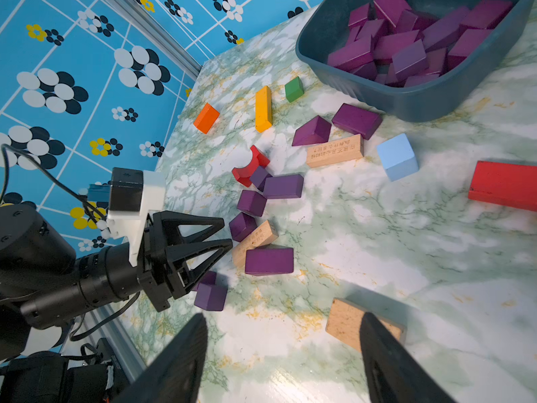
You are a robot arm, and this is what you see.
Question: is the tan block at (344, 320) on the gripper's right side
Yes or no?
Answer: yes

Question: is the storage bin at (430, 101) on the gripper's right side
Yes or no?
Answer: yes

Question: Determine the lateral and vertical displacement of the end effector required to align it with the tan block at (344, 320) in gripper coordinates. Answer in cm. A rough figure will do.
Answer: To line the gripper up with the tan block at (344, 320) in its own frame, it should move 6 cm to the right and 9 cm down.

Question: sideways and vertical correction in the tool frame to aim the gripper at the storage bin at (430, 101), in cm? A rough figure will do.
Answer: It's 14 cm to the right and 7 cm up.

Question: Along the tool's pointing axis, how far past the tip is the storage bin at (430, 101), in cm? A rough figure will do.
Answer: That'd be 16 cm.

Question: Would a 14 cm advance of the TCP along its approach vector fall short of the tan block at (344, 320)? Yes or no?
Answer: no

